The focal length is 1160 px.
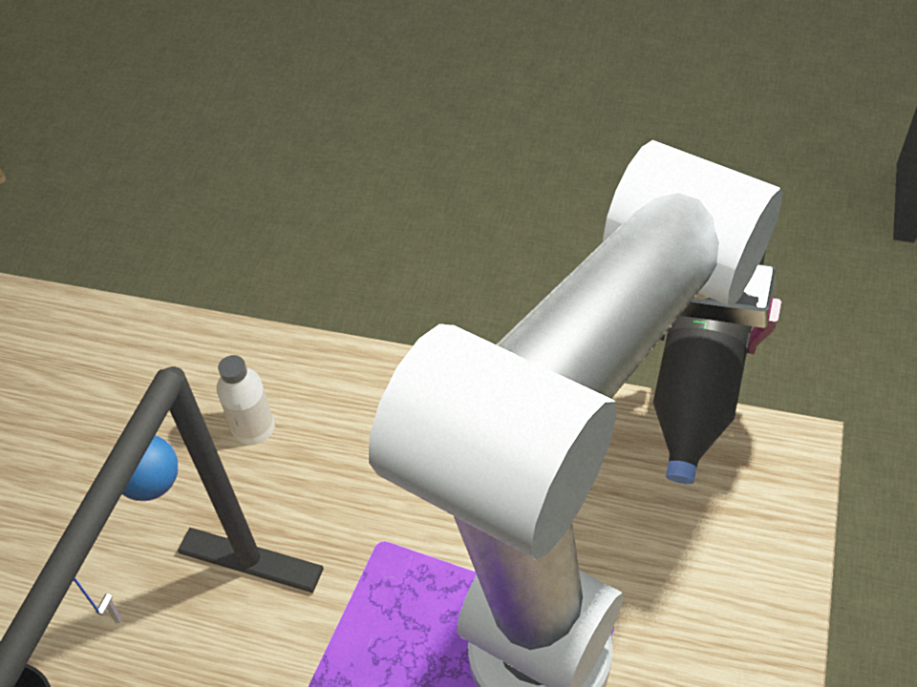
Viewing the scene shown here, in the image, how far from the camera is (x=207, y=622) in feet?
4.01

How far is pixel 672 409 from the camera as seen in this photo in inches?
47.90

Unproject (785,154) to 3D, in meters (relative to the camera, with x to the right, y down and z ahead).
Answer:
(0.723, -0.419, 2.558)

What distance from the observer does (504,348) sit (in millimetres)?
760

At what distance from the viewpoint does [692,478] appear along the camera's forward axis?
1209 millimetres

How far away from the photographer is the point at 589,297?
2.671 feet

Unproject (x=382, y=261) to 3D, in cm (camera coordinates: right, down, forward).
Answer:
(-15.9, -17.1, 243.1)

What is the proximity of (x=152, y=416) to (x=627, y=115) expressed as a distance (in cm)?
191.6

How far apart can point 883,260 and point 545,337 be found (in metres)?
1.80

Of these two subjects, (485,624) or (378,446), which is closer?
(378,446)

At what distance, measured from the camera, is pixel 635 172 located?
3.227ft

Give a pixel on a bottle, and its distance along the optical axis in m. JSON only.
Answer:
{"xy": [244, 402], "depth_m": 1.282}

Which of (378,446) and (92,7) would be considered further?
(92,7)

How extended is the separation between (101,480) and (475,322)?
4.776ft

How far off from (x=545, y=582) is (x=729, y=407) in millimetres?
413

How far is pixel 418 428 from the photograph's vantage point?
69.8 centimetres

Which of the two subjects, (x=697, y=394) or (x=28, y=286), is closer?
(x=697, y=394)

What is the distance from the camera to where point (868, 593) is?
6.357 feet
